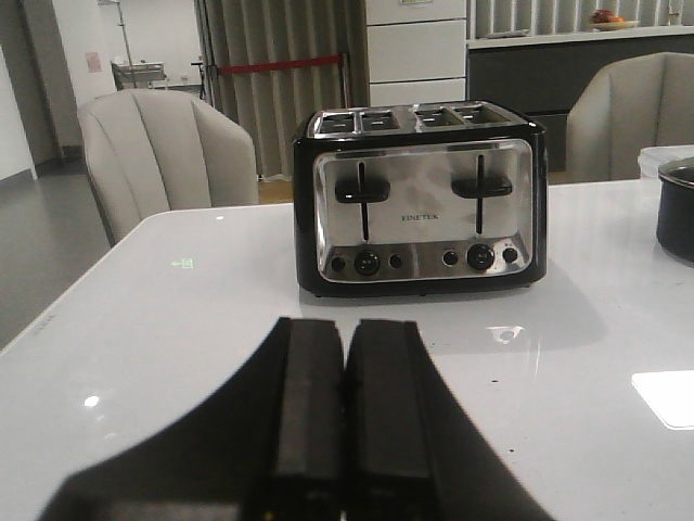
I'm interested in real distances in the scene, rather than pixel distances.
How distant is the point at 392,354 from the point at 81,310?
1.861 feet

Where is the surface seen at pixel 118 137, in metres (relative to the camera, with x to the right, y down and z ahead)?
(-0.635, -0.274, 1.483)

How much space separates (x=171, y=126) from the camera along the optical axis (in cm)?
156.2

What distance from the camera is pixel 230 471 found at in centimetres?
6.5

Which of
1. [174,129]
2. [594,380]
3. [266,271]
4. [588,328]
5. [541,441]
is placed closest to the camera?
[541,441]

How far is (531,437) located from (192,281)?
0.42 metres

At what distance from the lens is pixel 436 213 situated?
0.53 m

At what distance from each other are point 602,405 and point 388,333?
345 mm

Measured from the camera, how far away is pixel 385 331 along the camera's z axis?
0.11 meters

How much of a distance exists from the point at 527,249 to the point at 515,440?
22.1cm

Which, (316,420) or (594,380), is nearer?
(316,420)

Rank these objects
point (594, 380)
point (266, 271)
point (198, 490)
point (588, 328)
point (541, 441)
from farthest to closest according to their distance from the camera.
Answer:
point (266, 271) > point (588, 328) > point (594, 380) > point (541, 441) > point (198, 490)

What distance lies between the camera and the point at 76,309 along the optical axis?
1.918ft

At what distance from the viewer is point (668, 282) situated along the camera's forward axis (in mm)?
560

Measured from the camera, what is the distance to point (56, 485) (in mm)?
345

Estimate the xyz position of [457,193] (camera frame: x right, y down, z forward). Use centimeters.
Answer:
(10.5, -4.1, 51.4)

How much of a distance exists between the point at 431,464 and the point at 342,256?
468mm

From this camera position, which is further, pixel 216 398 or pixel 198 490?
pixel 216 398

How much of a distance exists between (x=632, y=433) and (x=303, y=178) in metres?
0.34

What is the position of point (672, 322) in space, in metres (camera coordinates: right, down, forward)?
(0.295, 0.079, 0.488)

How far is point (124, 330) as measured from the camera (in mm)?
534

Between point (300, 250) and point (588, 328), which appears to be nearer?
point (588, 328)

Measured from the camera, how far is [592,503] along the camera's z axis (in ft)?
1.02
